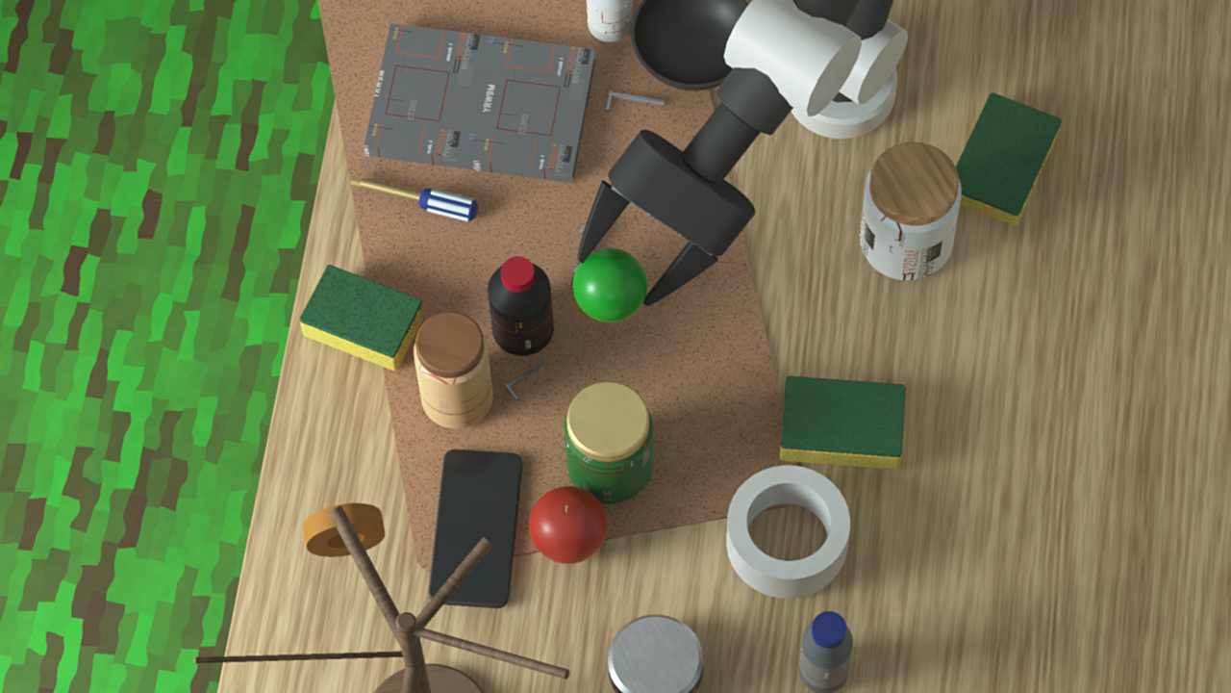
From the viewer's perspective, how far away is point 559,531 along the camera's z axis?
2.924 meters

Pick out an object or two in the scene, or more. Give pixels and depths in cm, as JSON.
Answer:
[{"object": "bottle", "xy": [826, 653], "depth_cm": 284.3}, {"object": "bowl", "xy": [686, 40], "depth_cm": 320.7}]

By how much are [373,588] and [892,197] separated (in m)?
0.626

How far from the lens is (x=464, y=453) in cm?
301.6

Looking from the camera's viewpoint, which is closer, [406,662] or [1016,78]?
[406,662]

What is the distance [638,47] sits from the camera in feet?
10.423

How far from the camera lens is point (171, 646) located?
385.6 centimetres

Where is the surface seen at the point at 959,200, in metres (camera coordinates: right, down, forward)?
(0.318, -0.135, 3.016)

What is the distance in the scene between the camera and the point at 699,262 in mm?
2913

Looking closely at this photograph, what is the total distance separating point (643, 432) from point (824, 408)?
190mm

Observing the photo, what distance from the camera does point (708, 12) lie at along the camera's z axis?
3.214 meters

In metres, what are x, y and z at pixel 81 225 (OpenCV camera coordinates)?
(-0.671, -0.152, 4.100)

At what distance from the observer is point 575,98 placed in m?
3.164

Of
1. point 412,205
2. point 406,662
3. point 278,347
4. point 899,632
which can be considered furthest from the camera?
point 278,347

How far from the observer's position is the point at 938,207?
299.2 cm

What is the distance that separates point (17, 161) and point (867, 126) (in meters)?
1.408

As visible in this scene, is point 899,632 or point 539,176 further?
point 539,176

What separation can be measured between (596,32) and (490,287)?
1.114ft
